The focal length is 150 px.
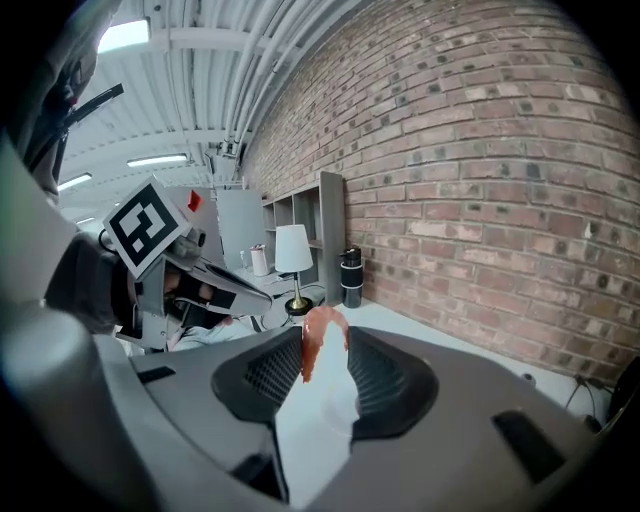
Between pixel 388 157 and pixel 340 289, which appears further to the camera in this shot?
pixel 340 289

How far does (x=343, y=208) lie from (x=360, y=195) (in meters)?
0.10

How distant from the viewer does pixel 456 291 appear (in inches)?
14.47

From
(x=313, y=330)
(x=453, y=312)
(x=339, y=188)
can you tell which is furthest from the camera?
(x=339, y=188)

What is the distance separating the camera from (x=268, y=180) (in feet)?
4.97

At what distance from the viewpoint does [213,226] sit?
1307 mm

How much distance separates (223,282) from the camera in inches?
5.21

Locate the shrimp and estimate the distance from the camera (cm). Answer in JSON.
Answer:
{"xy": [323, 321], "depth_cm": 11.8}

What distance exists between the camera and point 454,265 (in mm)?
367

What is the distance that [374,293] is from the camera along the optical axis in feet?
2.11

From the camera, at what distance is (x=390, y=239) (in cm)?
53.6

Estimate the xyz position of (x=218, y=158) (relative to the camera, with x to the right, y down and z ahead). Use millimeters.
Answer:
(-2208, -2005, 2467)

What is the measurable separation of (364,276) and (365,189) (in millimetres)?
378

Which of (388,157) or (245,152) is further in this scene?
(245,152)

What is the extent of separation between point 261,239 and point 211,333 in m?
1.18

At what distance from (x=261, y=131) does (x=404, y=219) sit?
6.866ft

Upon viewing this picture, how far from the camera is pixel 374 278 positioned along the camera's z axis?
632 millimetres

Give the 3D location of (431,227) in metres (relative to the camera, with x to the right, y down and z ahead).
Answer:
(0.329, -0.084, 0.407)
